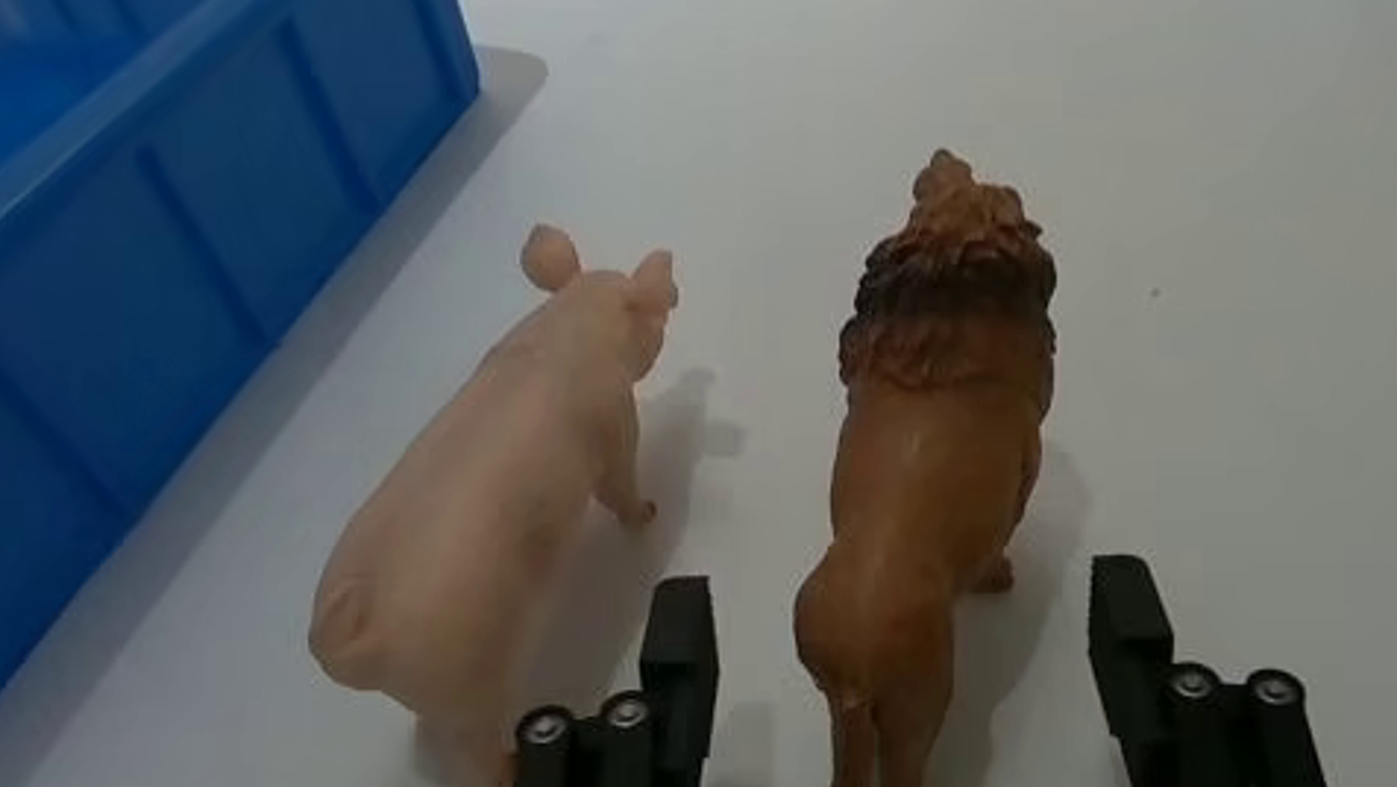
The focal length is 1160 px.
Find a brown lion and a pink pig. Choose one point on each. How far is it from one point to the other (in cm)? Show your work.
Brown lion: at (949, 342), depth ~ 16.7 cm
Pink pig: at (435, 591), depth ~ 16.1 cm
Difference in the image plane ~ 8.0 cm
Depth difference = 16.7 - 16.1 = 0.6 cm
Total distance = sqrt(difference in the image plane**2 + depth difference**2) = sqrt(8.0**2 + 0.6**2) = 8.0 cm
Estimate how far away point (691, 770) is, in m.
0.143
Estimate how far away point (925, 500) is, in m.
0.159
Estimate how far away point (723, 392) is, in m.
0.245
